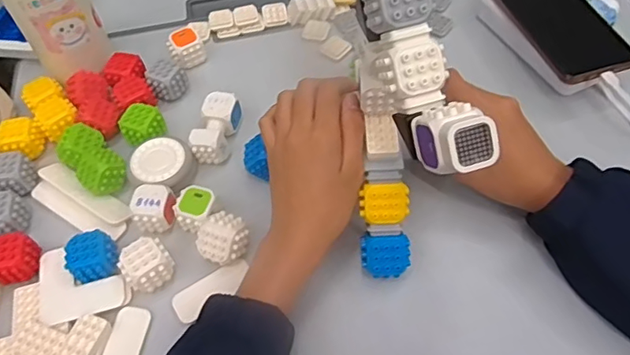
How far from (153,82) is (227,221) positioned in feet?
0.626

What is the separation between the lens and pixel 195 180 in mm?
480

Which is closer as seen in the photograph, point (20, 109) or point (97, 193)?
point (97, 193)

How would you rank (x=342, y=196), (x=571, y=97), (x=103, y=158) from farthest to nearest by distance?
(x=571, y=97)
(x=103, y=158)
(x=342, y=196)

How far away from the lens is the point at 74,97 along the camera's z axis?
51.1cm

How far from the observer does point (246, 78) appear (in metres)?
0.554

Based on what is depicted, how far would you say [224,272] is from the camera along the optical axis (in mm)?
421

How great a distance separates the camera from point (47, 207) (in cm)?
46.9

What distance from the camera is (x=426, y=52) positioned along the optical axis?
303mm

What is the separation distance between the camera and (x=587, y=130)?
1.624 feet

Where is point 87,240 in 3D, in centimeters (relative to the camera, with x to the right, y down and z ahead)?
(-18.3, 5.0, 41.2)

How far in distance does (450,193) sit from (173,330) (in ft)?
0.834

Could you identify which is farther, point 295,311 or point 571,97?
point 571,97

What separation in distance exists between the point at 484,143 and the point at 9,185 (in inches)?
16.13

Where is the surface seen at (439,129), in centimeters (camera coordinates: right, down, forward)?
(6.5, -2.5, 27.1)

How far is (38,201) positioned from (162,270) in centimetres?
16.1

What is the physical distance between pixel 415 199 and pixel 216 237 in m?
0.173

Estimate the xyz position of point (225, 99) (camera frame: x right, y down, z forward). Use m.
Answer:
(-0.085, -0.074, 0.490)

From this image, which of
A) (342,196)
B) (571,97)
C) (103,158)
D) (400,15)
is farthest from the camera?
(571,97)

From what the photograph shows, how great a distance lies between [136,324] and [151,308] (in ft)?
0.054

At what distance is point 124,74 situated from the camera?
1.722 feet

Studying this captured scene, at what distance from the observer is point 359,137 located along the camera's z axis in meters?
0.390

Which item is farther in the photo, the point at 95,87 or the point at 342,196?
the point at 95,87
